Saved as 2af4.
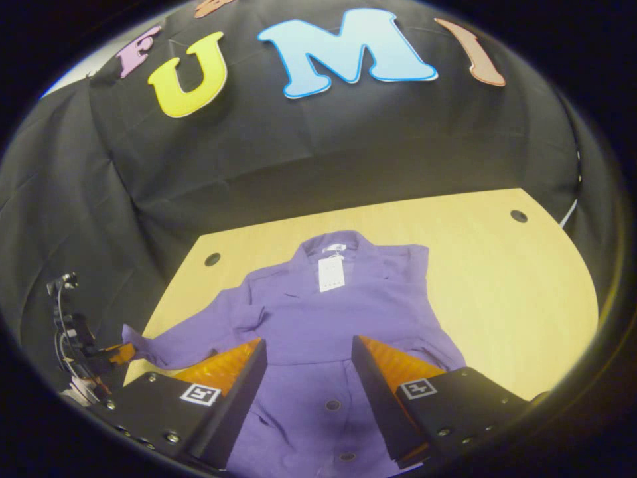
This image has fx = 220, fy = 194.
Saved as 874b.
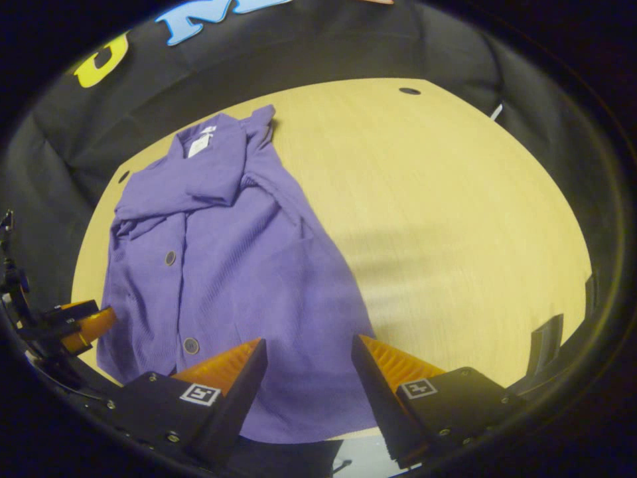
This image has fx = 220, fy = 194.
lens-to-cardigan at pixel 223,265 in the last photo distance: 189 mm.
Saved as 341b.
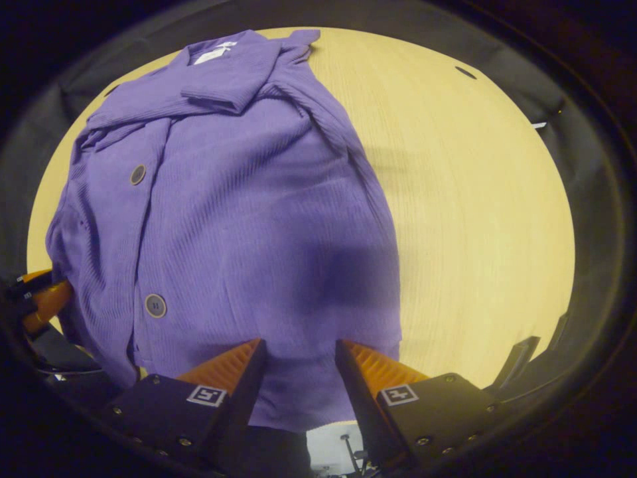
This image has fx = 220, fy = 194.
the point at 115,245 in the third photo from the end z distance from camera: 640 mm.
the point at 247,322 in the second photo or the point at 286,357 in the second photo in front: The point at 286,357 in the second photo.
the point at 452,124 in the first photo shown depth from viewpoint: 383 mm.
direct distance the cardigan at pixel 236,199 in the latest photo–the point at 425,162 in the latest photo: 143 mm.
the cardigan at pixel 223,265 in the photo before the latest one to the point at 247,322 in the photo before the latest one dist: 64 mm.
